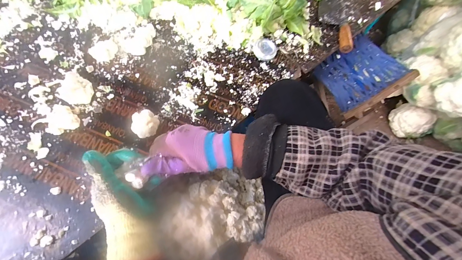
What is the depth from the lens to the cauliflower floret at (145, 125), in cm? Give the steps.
Edges: (131, 123), (159, 123)
Physical size across the view: about 6.3 cm
Size in the image = 159 - 131 = 28 px
Focal length: about 220 px
Depth = focal length * physical size / size in the image = 220 * 6.3 / 28 = 49.5 cm
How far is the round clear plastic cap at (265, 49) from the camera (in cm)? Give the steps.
Edges: (252, 49), (277, 49)
Physical size across the view: about 6.7 cm
Size in the image = 277 - 252 = 25 px
Depth = focal length * physical size / size in the image = 220 * 6.7 / 25 = 59.0 cm
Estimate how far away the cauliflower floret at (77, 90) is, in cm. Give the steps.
Edges: (60, 81), (91, 99)
Physical size across the view: about 8.3 cm
Size in the image = sqrt((91 - 60)^2 + (99 - 81)^2) = 36 px
Depth = focal length * physical size / size in the image = 220 * 8.3 / 36 = 50.7 cm
